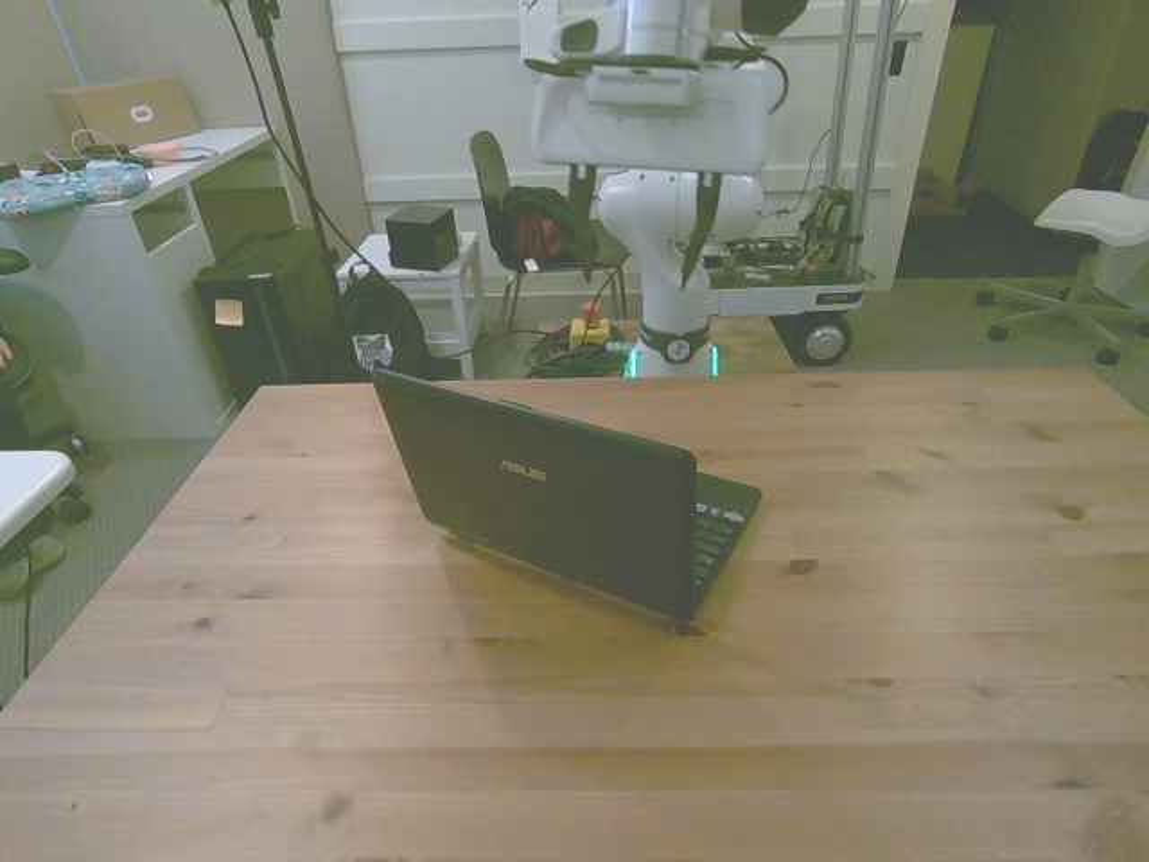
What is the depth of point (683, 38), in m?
0.525
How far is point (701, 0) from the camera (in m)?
0.522
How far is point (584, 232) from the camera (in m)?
0.610
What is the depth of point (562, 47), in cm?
55.1
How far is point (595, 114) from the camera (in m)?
0.573
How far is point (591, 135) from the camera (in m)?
0.578
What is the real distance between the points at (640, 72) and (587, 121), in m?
0.055
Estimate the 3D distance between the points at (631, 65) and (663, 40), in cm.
3.6
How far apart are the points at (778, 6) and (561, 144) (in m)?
0.219
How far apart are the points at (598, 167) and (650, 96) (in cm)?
6.9
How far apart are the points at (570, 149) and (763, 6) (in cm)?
20.7
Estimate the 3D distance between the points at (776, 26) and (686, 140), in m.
0.155
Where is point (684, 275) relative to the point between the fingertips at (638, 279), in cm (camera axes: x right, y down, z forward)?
3.8, 0.1, -2.1
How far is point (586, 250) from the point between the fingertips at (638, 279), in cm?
5.3
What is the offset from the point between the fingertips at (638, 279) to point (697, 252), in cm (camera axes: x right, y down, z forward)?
4.8, -1.7, -2.9
